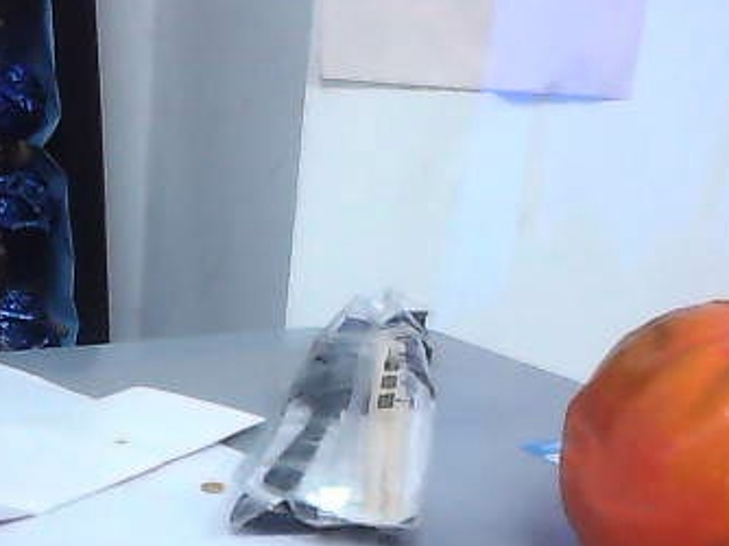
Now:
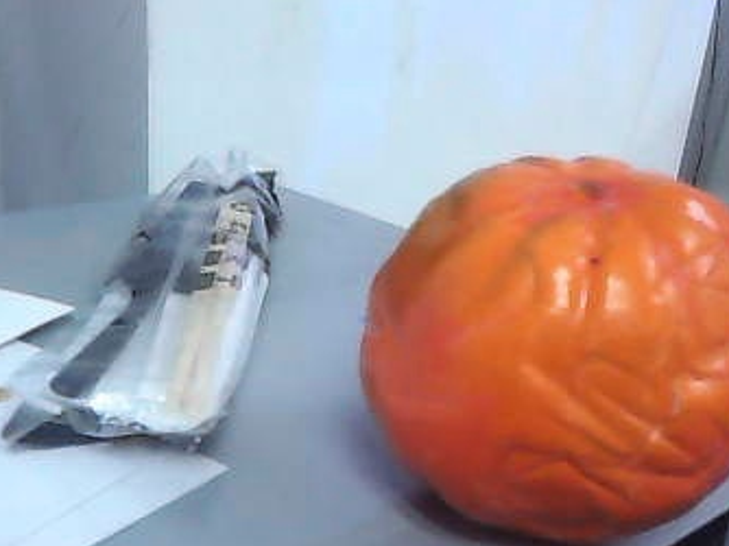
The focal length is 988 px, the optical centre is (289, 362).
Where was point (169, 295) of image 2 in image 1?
[352, 412]
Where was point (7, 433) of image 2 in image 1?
[234, 518]
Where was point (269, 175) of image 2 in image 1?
[421, 315]
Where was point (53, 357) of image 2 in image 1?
[255, 459]
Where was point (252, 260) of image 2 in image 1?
[420, 387]
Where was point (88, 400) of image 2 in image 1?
[301, 495]
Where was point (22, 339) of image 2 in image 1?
[224, 443]
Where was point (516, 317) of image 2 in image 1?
[724, 435]
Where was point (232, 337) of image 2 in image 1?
[416, 451]
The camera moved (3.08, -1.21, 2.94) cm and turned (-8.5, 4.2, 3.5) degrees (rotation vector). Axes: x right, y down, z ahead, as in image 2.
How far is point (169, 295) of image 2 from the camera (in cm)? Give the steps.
Same point in image 1: (352, 412)
Lens distortion: small
Without the rotation = (352, 412) rotated by (8.5, -4.2, -3.5) degrees = (278, 263)
Parallax in x = 278 - 169 = 109 px
Pixels from centre = 278 - 289 = -11 px
Depth = (focal length * move right - pixels from centre * move ahead) / parallax = (988 * 3.08 - (-11) * 2.94) / 109 = (3043.04 - (-32.34)) / 109 = 3075.38 / 109 = 28.2 cm
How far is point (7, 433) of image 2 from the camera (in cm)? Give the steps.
Same point in image 1: (234, 518)
Lens distortion: small
Without the rotation = (234, 518) rotated by (8.5, -4.2, -3.5) degrees = (167, 376)
Parallax in x = 167 - 7 = 160 px
Pixels from centre = 167 - 289 = -122 px
Depth = (focal length * move right - pixels from centre * move ahead) / parallax = (988 * 3.08 - (-122) * 2.94) / 160 = (3043.04 - (-358.68)) / 160 = 3401.72 / 160 = 21.3 cm
